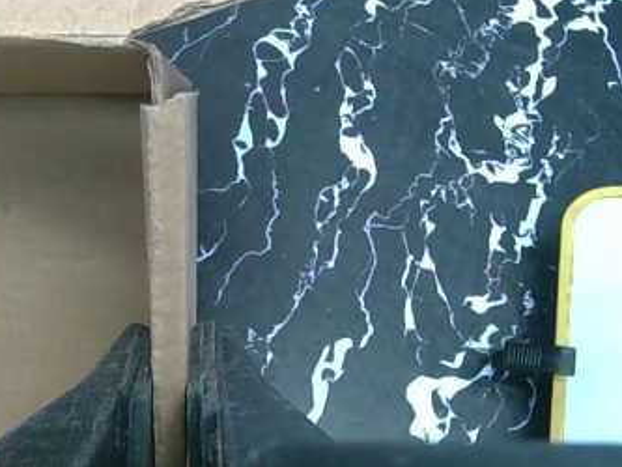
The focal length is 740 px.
(1) Judge whether the spot at pixel 142,393 lies more than 200 mm away from the camera.
Solution: no
(2) Range to the spot at pixel 606,352, in millimetres?
Solution: It's roughly 353 mm from the lens.
(3) Tell me which of the spot at pixel 325,204 and the spot at pixel 135,408 is more distant from the lens.
Solution: Farther: the spot at pixel 325,204
(4) Can you tell how far the spot at pixel 75,391 is from the camera, in millimetres?
Solution: 98 mm, roughly.
